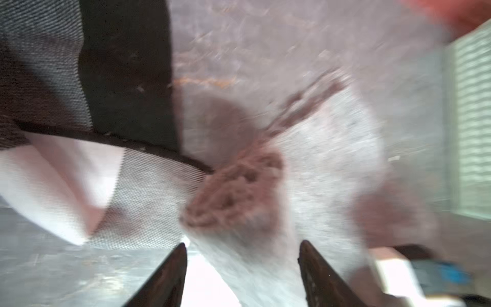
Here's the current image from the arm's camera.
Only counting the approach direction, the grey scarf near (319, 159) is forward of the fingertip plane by 14.4 centimetres.
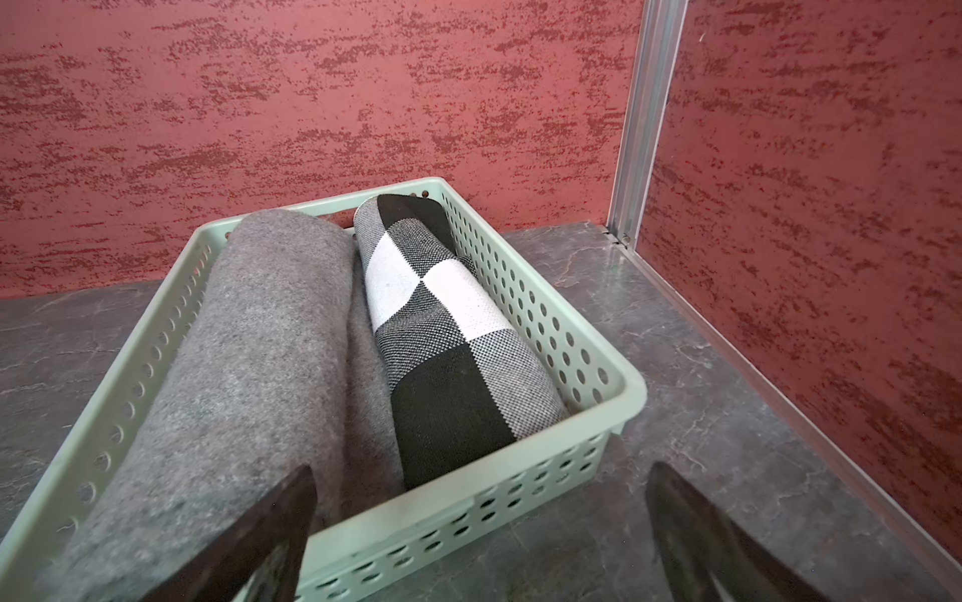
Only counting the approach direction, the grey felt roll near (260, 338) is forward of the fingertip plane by 10.7 centimetres.
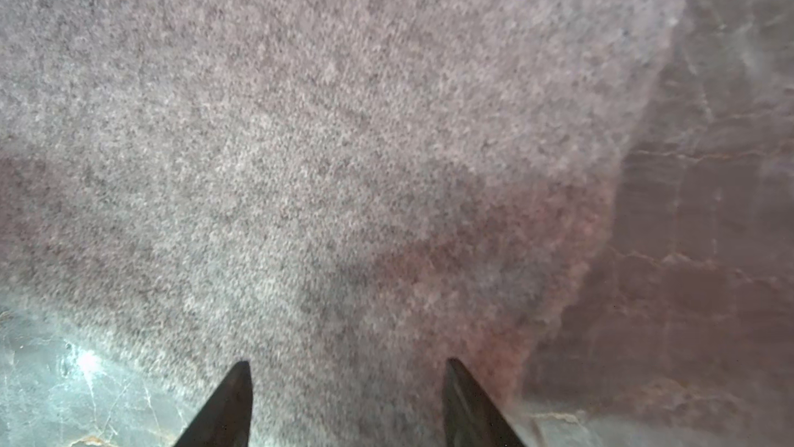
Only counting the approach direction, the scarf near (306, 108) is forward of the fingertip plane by 5.1 centimetres.
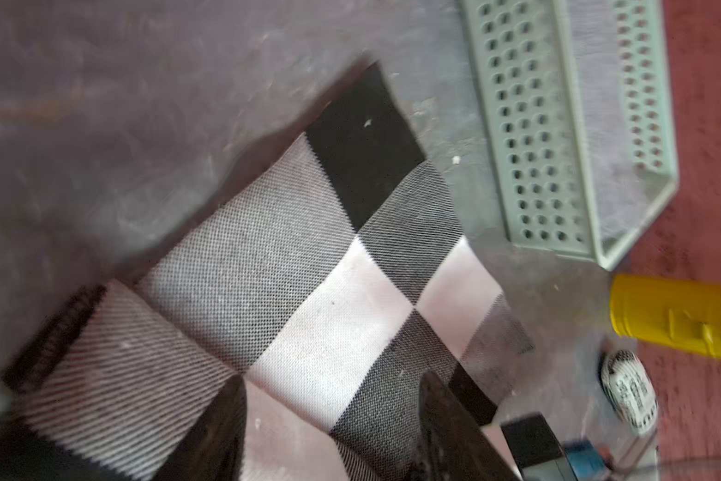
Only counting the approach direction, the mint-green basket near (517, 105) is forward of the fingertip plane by 23.5 centimetres.
